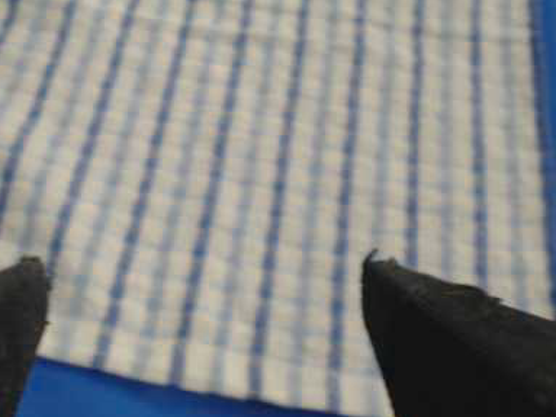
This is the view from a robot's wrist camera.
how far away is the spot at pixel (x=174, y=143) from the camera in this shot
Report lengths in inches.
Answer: 14.8
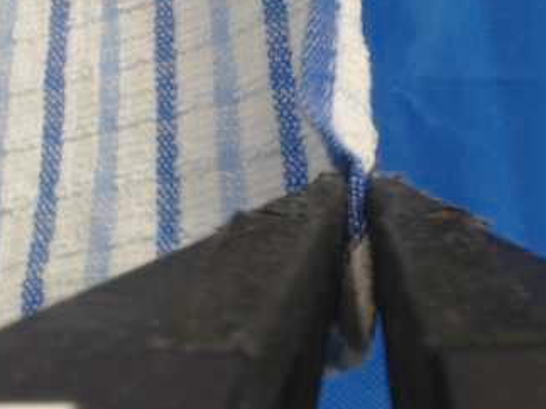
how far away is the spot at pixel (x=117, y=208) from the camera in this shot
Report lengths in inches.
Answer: 9.2
